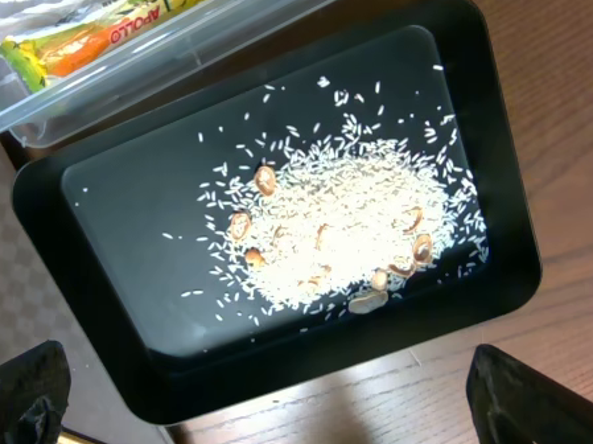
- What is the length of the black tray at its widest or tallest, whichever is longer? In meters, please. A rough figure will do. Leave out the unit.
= 0.27
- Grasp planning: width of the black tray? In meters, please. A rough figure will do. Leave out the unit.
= 0.19
